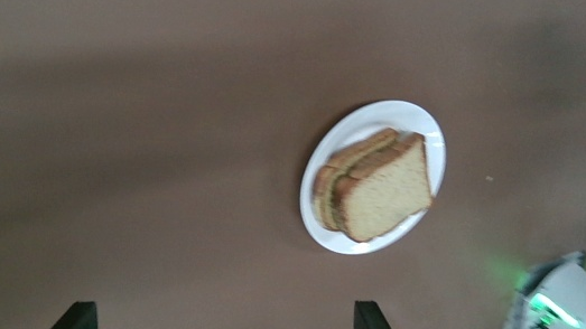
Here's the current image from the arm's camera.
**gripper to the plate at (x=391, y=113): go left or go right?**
right

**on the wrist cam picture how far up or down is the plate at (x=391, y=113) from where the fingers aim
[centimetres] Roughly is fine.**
up: 7

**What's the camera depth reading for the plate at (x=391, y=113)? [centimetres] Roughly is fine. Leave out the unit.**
56

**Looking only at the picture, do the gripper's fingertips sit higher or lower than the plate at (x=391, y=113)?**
lower

